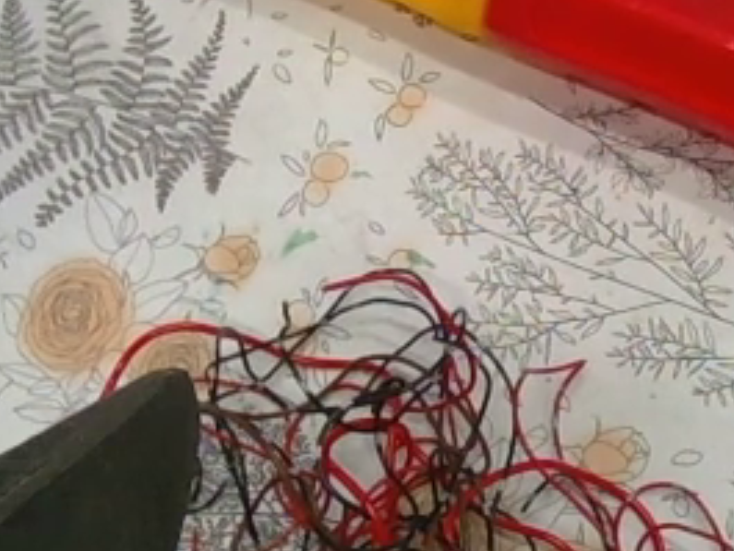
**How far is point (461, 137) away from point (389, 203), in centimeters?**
3.2

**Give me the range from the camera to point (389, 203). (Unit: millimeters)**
358

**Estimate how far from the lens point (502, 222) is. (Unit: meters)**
0.345

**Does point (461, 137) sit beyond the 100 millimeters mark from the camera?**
yes

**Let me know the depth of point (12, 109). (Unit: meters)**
0.410

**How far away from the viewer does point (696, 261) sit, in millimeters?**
324

